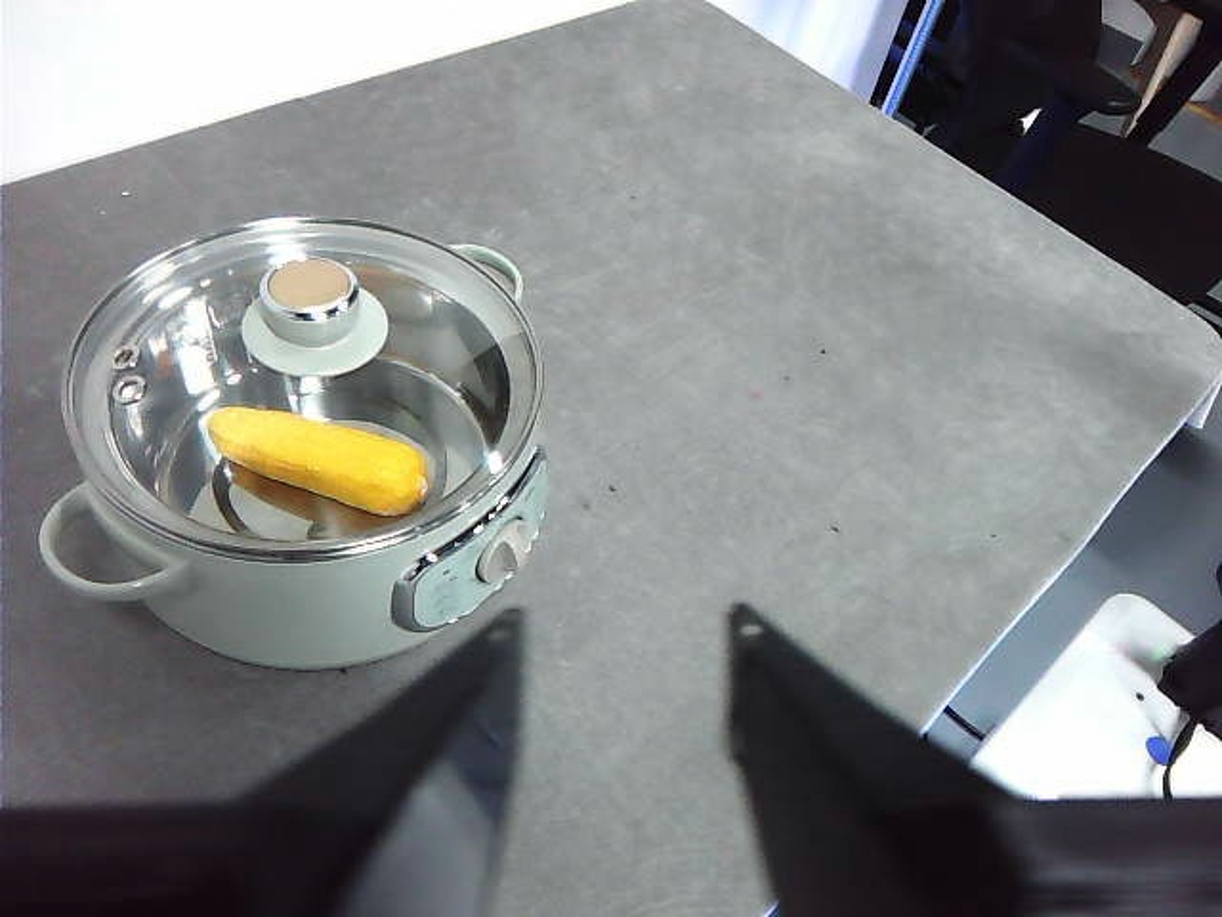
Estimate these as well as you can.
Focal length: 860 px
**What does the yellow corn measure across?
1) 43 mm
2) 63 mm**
1

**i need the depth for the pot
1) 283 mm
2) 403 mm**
2

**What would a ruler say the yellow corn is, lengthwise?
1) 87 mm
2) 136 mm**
2

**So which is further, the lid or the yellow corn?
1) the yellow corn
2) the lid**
1

